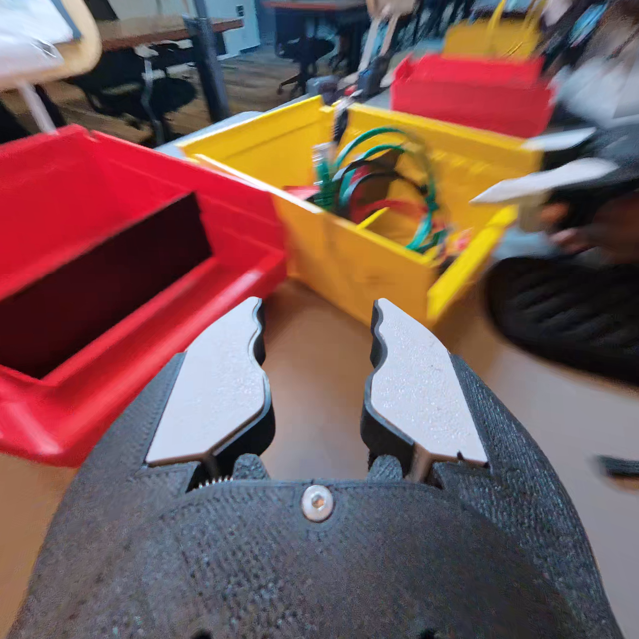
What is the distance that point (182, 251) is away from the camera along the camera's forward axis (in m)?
0.269

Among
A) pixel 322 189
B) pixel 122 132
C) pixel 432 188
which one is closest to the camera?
pixel 322 189

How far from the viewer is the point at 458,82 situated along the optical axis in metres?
0.484

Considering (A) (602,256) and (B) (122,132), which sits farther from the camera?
(B) (122,132)

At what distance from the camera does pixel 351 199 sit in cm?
25.8

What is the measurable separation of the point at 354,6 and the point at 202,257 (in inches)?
129.61

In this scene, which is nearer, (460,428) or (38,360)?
(460,428)

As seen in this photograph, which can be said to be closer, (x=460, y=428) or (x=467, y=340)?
(x=460, y=428)

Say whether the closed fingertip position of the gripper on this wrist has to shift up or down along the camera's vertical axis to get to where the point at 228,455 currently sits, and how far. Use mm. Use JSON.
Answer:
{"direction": "down", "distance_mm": 42}

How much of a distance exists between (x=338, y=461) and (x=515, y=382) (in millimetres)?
158

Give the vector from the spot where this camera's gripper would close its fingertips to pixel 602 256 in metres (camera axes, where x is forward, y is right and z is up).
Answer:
(0.149, 0.310, 0.060)

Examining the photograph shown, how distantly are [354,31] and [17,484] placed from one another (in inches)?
175.11

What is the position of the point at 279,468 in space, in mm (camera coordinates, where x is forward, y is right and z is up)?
(183, -27, -102)

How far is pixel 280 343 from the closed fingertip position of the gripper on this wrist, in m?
0.111

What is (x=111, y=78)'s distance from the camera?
1587mm

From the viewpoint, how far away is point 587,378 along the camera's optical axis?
0.222 meters

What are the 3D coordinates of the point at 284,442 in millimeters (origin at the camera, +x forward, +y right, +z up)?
(193, -26, -88)

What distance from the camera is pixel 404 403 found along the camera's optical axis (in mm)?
74

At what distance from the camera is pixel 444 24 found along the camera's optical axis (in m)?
4.575

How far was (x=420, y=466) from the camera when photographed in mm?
63

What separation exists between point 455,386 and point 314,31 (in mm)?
4033

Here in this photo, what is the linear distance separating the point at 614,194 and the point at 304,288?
27.0 cm

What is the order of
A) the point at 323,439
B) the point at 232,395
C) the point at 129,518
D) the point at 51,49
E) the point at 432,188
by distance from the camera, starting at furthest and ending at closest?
the point at 51,49 → the point at 432,188 → the point at 323,439 → the point at 232,395 → the point at 129,518

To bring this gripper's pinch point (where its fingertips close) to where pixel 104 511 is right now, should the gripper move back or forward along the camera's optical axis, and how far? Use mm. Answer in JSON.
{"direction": "back", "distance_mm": 92}

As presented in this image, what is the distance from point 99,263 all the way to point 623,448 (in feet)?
1.347

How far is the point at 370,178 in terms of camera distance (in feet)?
0.896

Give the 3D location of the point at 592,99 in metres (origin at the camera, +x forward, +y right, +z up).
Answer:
(0.555, 0.565, 0.455)
